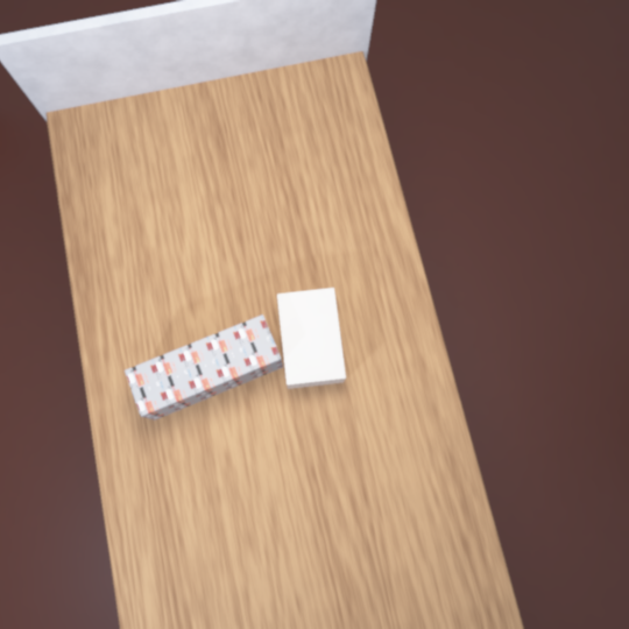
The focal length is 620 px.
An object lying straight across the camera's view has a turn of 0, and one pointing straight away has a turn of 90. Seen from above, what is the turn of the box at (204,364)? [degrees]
23
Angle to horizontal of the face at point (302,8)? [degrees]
90
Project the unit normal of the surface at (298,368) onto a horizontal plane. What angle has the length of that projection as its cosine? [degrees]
90
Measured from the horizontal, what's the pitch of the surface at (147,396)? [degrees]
0
